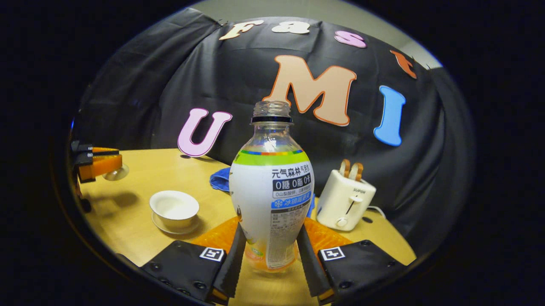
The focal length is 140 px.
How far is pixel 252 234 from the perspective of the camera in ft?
0.302

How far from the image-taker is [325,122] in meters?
0.530

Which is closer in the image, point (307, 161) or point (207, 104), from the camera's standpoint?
point (307, 161)

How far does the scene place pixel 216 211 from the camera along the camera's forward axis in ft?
1.015

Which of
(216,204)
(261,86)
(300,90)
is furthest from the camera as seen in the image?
(261,86)

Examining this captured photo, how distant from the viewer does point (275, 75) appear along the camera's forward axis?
0.543 meters

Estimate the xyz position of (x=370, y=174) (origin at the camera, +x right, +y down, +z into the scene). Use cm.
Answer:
(45.5, 9.9, 51.0)

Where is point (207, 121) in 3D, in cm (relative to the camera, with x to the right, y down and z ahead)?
(-38.5, -23.2, 72.3)

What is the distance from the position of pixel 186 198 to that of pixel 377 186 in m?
0.743

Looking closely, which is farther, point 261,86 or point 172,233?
point 261,86

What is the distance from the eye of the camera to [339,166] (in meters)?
0.557

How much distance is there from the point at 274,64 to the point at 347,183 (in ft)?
2.174

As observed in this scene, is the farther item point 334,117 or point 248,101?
point 248,101

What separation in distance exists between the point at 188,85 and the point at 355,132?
1030 millimetres

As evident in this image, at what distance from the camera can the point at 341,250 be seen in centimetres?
5.9

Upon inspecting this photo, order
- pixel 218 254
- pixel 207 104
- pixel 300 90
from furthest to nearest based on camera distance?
pixel 207 104 → pixel 300 90 → pixel 218 254

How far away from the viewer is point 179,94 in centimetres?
66.2

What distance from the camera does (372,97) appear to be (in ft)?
1.456

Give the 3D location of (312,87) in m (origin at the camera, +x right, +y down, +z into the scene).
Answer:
(0.171, -0.331, 0.497)

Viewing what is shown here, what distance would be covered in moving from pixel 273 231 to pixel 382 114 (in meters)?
0.679

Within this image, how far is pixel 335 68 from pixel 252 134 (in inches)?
21.64

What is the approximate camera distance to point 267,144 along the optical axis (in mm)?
90

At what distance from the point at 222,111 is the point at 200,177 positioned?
0.435m
